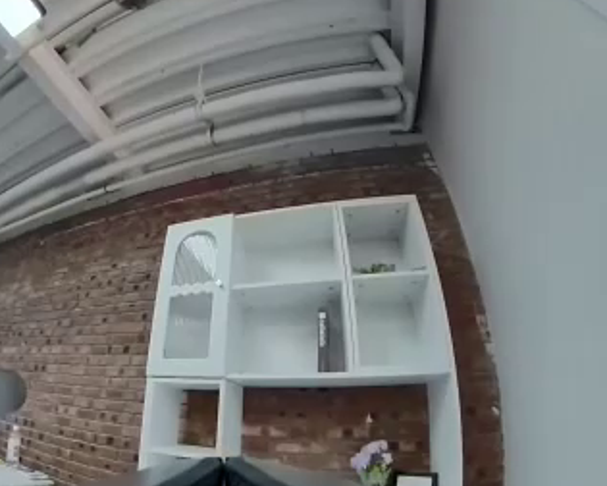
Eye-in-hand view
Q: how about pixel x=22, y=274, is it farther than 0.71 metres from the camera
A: Yes
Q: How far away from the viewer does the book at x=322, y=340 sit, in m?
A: 0.953 metres
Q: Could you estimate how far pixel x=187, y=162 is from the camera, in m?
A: 1.686 metres
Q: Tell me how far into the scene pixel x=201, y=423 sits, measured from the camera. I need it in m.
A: 0.994 metres
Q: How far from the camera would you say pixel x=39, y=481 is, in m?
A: 0.636 metres
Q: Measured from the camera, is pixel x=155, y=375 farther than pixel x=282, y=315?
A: No
